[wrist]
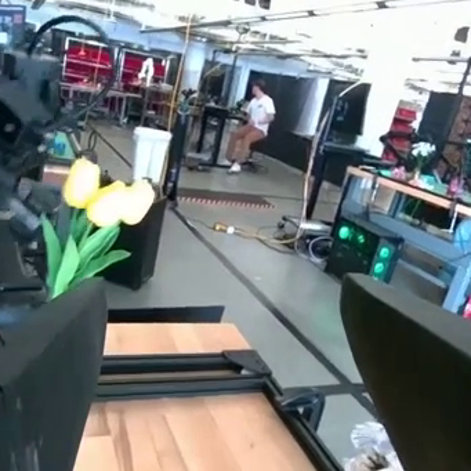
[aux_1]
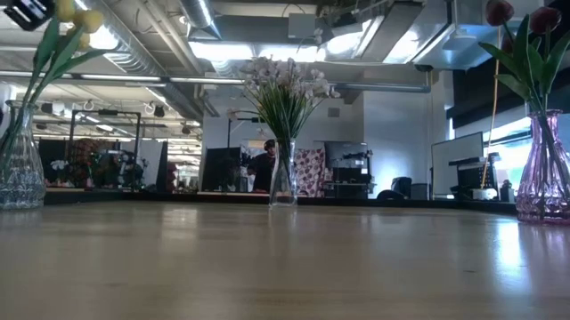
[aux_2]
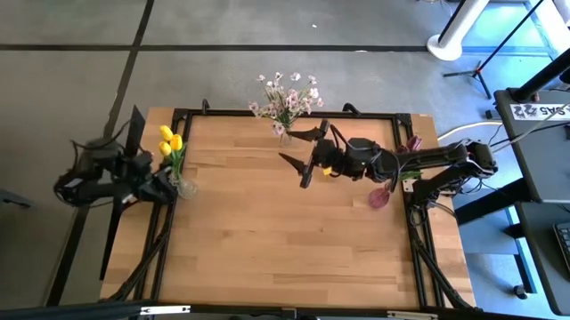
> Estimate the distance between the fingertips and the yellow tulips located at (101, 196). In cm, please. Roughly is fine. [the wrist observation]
33
